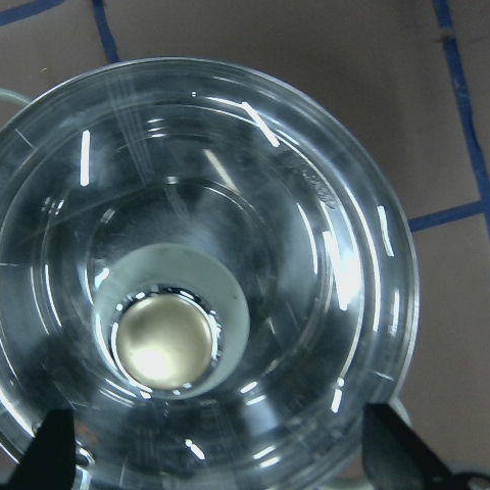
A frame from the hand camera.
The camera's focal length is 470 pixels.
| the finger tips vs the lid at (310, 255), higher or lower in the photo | lower |
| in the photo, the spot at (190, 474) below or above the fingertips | below |
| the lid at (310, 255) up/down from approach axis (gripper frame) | 40 mm up |
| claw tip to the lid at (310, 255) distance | 155 mm |
